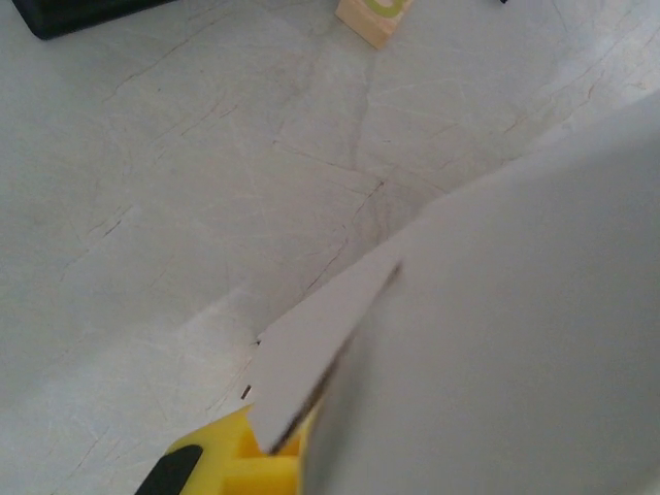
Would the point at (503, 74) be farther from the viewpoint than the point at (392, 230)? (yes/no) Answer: yes
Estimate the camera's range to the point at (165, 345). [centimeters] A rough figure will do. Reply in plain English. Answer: Looks like 17 cm.
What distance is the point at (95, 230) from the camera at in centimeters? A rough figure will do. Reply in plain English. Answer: Approximately 16 cm.
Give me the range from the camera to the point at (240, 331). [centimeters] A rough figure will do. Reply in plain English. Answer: About 18 cm.
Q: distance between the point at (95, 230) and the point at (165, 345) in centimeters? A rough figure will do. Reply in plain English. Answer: Approximately 5 cm.
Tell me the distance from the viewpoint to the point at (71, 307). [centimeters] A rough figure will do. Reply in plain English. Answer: The point at (71, 307) sits about 16 cm away.
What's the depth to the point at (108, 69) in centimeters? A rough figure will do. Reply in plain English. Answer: It's roughly 17 cm from the lens.
